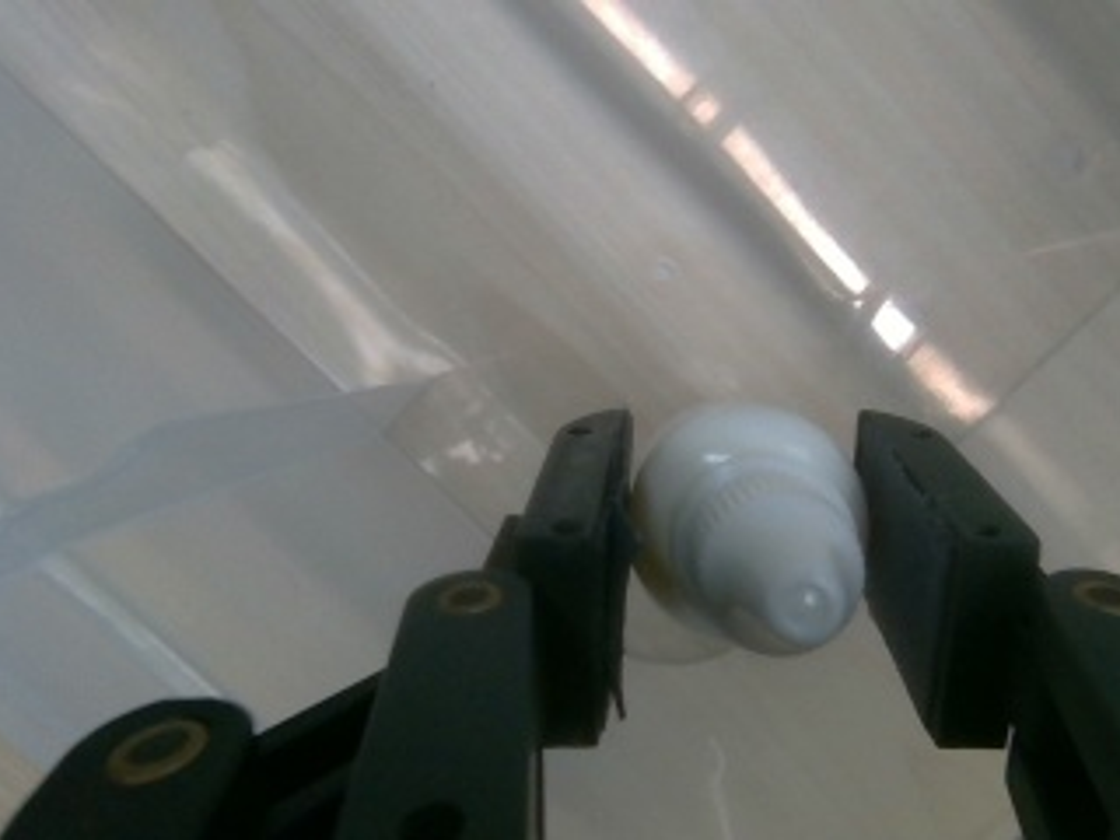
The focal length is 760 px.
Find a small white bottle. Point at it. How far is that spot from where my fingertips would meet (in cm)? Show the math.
Where the fingertips would meet: pixel (730, 478), depth ≈ 11.2 cm
Small white bottle: pixel (747, 498), depth ≈ 8.3 cm
Ahead = object depth − fingertip depth = 8.3 − 11.2 = -2.9 cm
Right of the fingertips ≈ -0.1 cm
Down from the fingertips ≈ 0.0 cm
Straight-line distance = √(ahead² + right² + down²) = √((-2.9)² + (-0.1)² + 0.0²) = 2.9 cm
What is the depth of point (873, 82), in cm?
16.2
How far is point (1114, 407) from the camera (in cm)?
17.4
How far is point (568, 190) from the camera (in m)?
0.164
